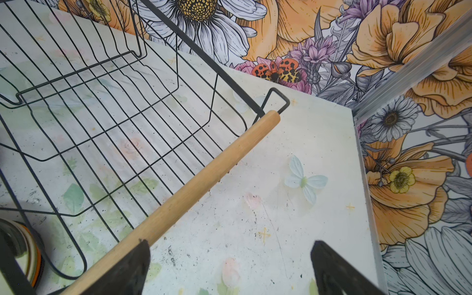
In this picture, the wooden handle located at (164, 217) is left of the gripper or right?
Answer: Left
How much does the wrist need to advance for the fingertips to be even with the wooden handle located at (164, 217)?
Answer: 0.038 meters
